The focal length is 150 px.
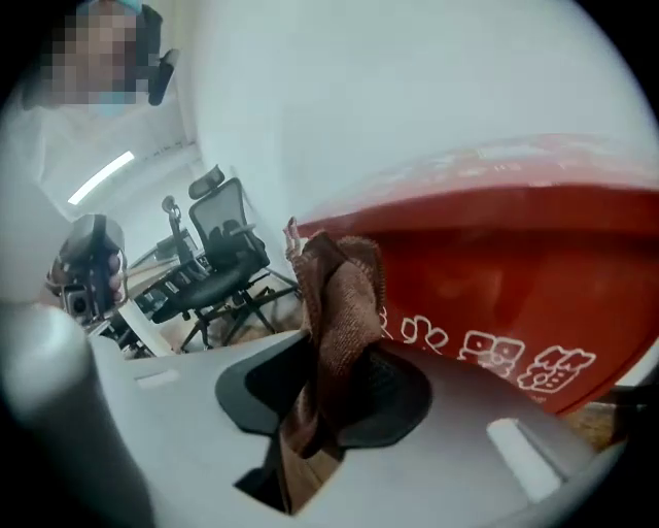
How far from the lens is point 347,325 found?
84 mm

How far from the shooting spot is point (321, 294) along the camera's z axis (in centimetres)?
9.8

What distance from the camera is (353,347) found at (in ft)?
0.25

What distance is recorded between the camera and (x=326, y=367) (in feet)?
0.26
